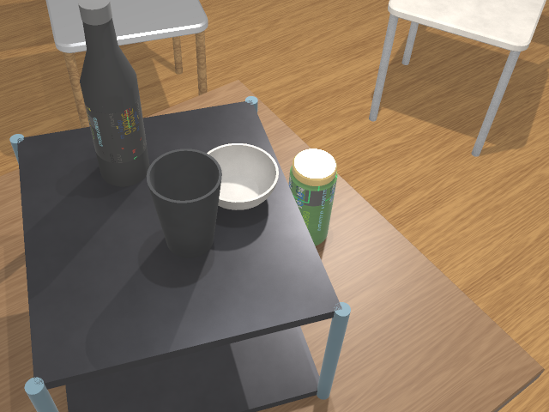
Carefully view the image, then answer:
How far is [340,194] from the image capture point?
1.054 m

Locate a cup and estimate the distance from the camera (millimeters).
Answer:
(186,184), 699 millimeters

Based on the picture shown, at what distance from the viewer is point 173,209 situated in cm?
63.1

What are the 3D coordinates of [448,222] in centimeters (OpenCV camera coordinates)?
(54.5, 5.2, 200.9)

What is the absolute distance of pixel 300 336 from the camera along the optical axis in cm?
86.2

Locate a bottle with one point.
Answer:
[111, 99]

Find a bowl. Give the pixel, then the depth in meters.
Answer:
[244, 175], 0.787 meters

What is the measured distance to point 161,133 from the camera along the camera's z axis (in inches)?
32.94

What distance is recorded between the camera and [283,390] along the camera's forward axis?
0.811 meters

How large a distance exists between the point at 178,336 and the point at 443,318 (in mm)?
427

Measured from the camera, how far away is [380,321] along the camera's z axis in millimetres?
899

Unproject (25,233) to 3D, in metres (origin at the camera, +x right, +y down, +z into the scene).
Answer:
(-0.280, 0.030, 0.720)

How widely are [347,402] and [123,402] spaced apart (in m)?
0.282

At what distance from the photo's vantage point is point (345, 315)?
26.29 inches

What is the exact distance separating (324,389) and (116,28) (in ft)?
4.473

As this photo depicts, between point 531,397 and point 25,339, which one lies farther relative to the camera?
point 531,397

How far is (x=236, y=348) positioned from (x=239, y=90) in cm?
55.2

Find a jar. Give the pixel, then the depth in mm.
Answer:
[314, 190], 878 mm

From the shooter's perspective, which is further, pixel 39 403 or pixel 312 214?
pixel 312 214

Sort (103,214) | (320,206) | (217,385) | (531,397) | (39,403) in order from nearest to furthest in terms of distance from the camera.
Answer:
1. (39,403)
2. (103,214)
3. (217,385)
4. (320,206)
5. (531,397)

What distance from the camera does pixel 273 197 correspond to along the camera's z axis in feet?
2.531
